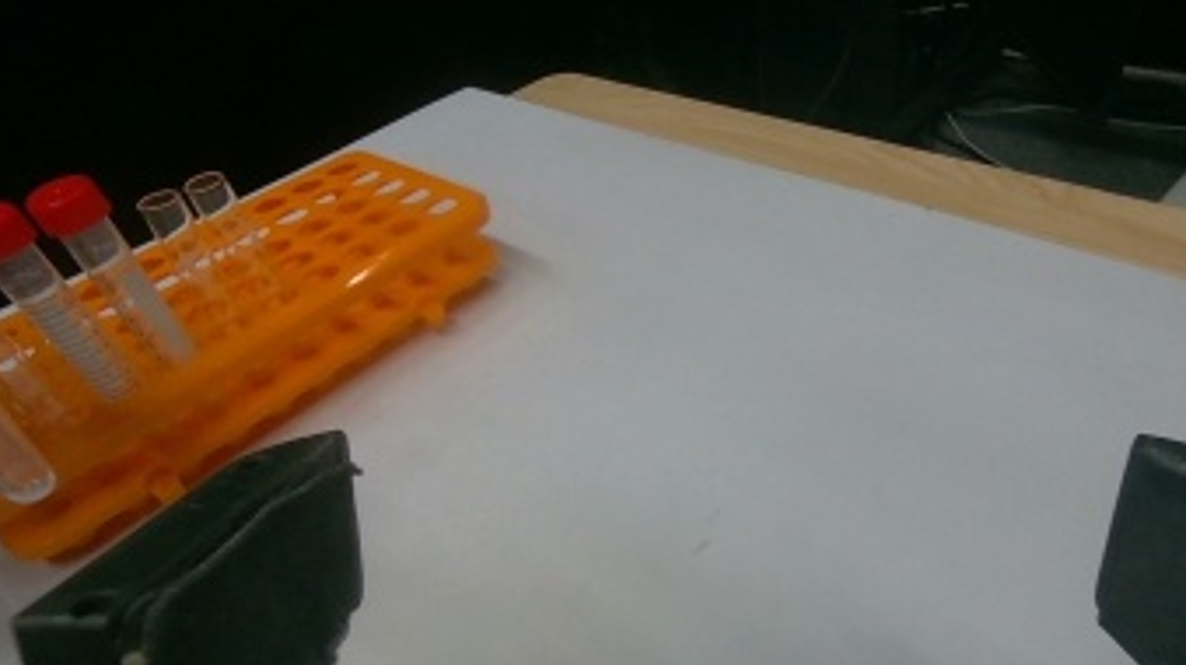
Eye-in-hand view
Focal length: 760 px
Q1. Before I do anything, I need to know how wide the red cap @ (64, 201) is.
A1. around 2.1 centimetres

